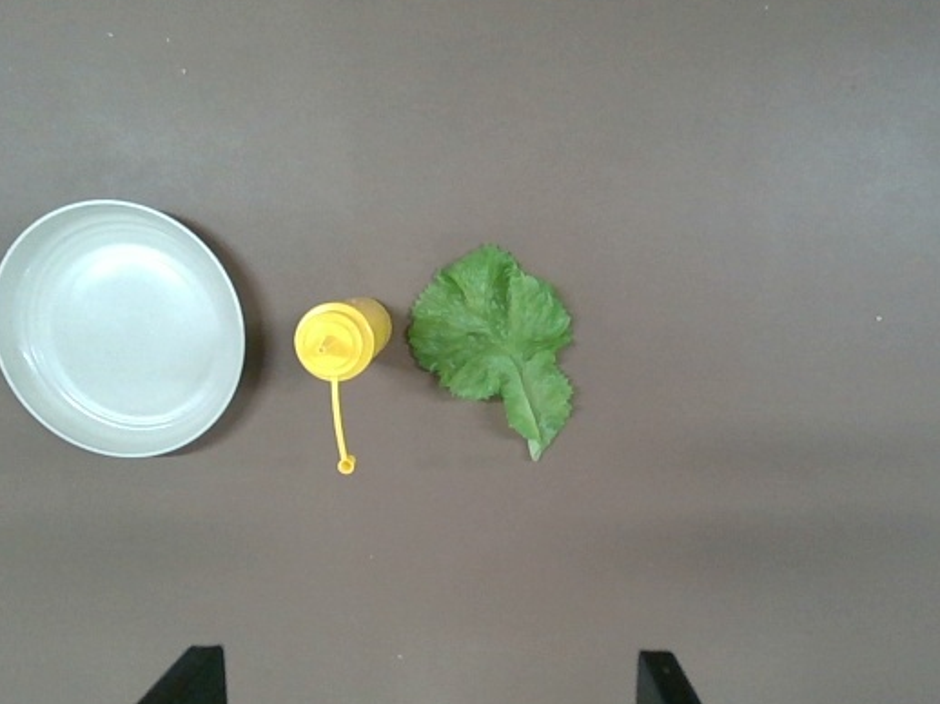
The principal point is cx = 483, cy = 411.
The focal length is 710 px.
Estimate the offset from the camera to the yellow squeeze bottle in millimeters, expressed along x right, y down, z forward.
(-84, -44, 412)
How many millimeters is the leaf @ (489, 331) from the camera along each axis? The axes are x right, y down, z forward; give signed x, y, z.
(4, -62, 548)
